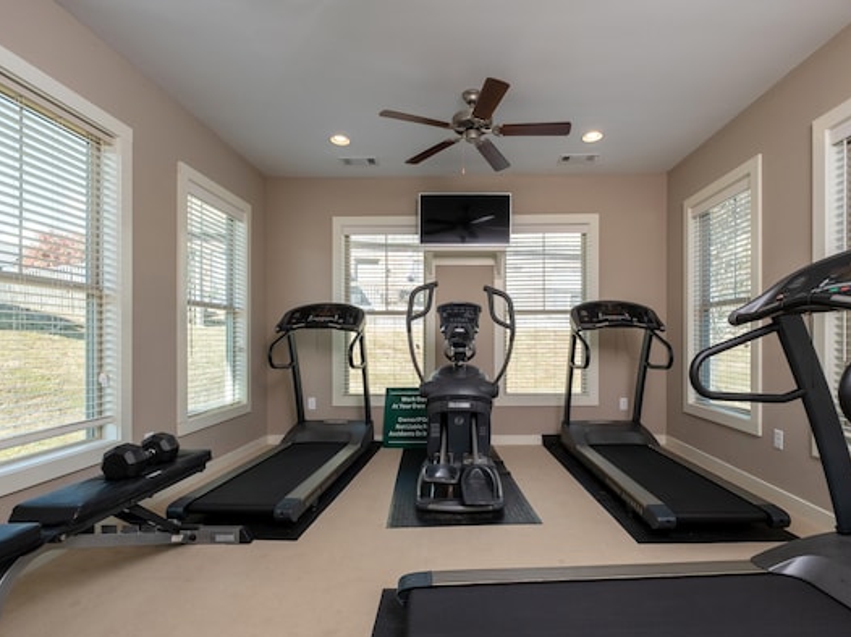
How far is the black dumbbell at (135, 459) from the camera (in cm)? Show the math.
Edges: (101, 470), (179, 443)
Physical size ≈ 40.3 cm
Size in the image = √((179 − 101)² + (470 − 443)²) = 83 px
Focal length ≈ 410 px
Depth = focal length × physical size ÷ size in the image = 410 × 40.3 ÷ 83 = 199.1 cm
